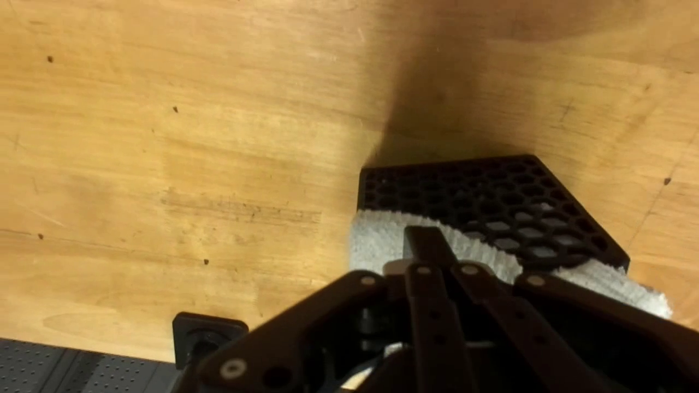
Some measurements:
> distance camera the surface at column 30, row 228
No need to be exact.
Around 370 millimeters.
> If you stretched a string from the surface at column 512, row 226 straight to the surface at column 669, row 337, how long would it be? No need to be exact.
Around 131 millimeters.
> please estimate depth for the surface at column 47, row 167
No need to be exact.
Around 339 millimeters.
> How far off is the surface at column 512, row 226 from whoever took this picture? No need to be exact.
Around 220 millimeters.
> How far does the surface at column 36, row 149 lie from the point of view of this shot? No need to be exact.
Around 331 millimeters.
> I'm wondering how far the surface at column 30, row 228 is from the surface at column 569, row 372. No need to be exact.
Around 448 millimeters.
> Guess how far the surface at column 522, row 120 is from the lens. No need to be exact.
Around 295 millimeters.
